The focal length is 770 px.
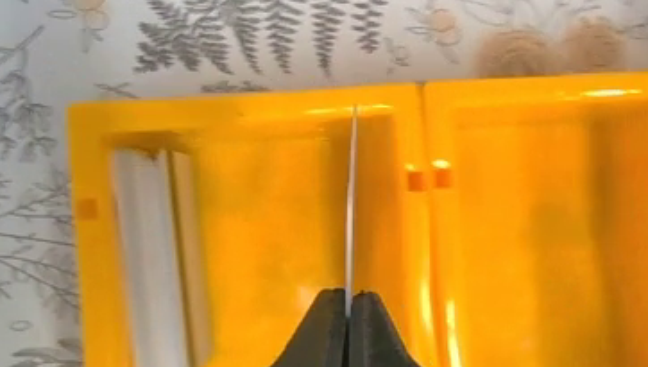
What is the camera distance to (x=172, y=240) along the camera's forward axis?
0.932 ft

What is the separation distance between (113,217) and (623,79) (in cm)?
19.1

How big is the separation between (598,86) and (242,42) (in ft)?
0.505

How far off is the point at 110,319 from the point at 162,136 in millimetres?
65

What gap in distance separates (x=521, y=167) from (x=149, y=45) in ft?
0.582

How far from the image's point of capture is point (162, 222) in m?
0.281

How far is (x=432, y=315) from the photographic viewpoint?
0.884 ft

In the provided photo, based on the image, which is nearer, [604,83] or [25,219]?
[604,83]

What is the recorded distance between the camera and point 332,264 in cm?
34.5

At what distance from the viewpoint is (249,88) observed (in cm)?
34.4

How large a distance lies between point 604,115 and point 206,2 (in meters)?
0.189

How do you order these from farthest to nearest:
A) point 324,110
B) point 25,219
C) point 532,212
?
point 532,212 → point 25,219 → point 324,110

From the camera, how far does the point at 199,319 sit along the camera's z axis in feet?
1.022

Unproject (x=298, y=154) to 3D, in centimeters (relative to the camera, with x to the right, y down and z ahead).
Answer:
(-1.1, -1.2, 34.4)

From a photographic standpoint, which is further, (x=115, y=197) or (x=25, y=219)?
(x=25, y=219)

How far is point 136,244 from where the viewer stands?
27.6 cm

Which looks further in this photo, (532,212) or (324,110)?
(532,212)

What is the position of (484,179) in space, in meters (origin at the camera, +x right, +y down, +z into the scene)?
(0.075, -0.001, 0.355)

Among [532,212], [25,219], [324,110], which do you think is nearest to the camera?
[324,110]

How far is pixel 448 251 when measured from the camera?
0.887ft

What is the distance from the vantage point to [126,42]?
0.338m

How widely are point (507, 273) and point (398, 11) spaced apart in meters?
0.131

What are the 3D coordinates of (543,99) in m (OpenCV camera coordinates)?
(0.081, -0.031, 0.279)
